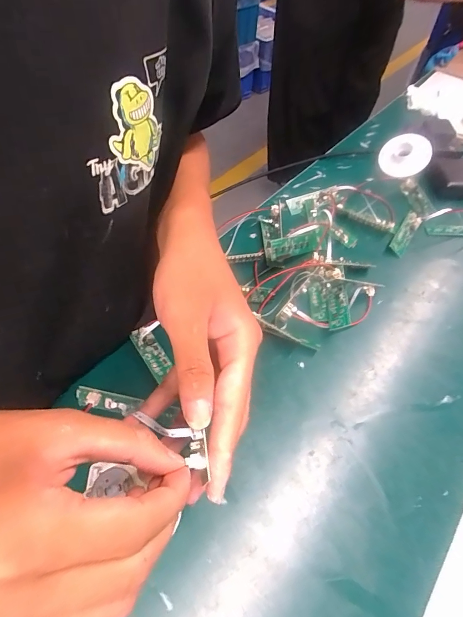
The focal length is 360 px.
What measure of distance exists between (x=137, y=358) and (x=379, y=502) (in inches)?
9.45

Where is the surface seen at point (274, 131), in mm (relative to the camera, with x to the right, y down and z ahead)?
(144, -591, 1166)

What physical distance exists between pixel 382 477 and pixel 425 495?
0.034 metres

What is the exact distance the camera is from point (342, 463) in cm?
29.9

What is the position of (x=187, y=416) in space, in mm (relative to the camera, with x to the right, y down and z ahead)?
(-23, 57, 192)

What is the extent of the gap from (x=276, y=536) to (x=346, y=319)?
0.194 meters

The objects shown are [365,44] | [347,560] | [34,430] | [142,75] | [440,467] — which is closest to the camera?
[34,430]

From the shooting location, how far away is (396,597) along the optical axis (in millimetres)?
252

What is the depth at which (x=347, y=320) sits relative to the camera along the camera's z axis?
0.346 metres

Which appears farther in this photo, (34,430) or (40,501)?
(34,430)

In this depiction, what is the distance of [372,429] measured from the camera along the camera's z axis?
315mm

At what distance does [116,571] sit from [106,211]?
0.589ft

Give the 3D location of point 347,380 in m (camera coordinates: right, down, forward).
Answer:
(0.111, 0.069, 0.340)

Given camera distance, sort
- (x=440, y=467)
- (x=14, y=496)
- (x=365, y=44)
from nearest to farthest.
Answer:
(x=14, y=496) < (x=440, y=467) < (x=365, y=44)

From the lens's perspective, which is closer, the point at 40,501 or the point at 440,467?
the point at 40,501

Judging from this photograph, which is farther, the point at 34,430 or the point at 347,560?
the point at 347,560

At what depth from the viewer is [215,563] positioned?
26.2 cm

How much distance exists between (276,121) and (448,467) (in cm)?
113.3

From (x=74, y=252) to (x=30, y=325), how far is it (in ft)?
0.180

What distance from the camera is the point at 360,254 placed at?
44.4cm

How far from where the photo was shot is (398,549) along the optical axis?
26.9cm

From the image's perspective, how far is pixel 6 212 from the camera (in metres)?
0.175

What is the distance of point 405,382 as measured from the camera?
337 millimetres
